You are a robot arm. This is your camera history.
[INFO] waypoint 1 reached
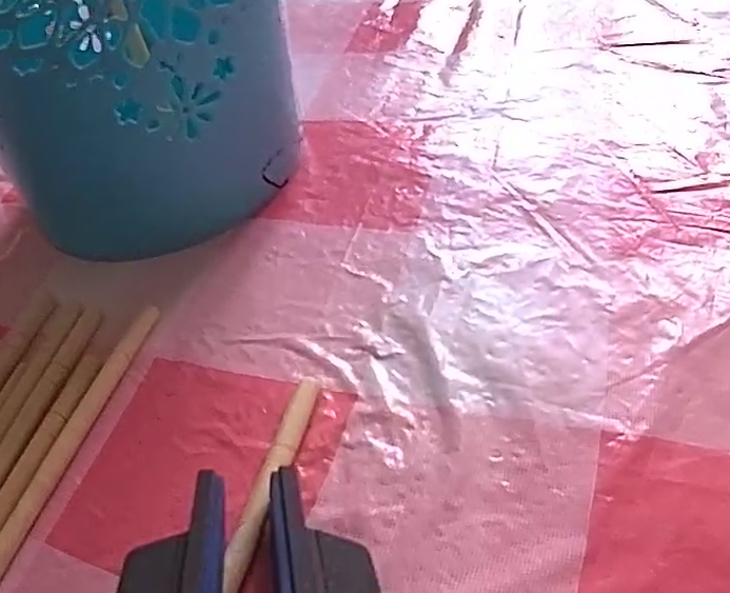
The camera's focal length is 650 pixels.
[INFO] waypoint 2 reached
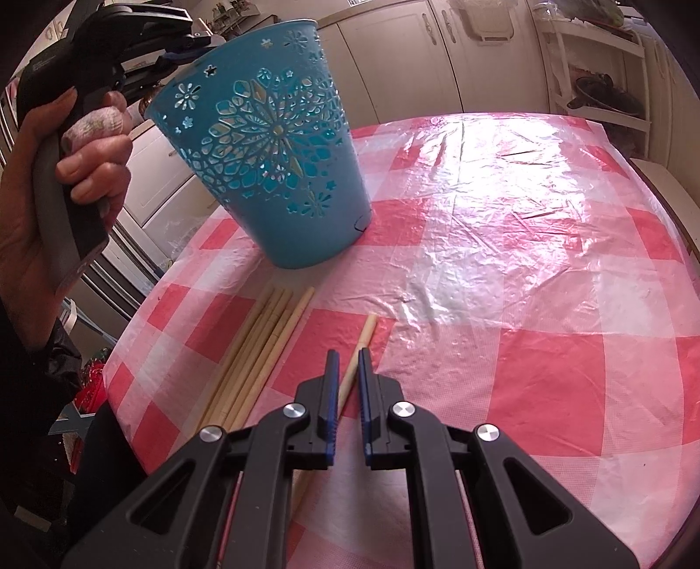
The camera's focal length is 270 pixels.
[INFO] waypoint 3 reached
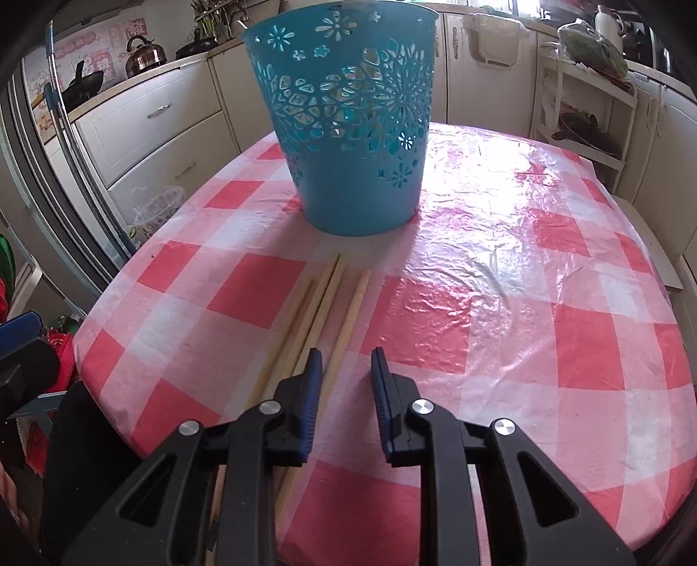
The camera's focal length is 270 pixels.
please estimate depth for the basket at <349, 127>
0.125 m
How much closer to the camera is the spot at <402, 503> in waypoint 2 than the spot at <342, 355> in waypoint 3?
0.055 m
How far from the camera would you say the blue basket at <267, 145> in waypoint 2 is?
0.123 m
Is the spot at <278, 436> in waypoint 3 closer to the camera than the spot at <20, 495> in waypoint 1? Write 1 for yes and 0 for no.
1
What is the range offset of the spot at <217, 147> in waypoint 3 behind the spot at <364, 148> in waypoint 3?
1.002 m
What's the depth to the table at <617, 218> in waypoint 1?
0.176 m
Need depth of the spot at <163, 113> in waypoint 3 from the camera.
0.759 m
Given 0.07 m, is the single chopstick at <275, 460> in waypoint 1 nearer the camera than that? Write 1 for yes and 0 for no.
0
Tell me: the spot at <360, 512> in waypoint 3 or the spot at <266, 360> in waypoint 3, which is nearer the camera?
the spot at <360, 512> in waypoint 3
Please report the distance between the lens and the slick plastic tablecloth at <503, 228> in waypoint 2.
0.150 m
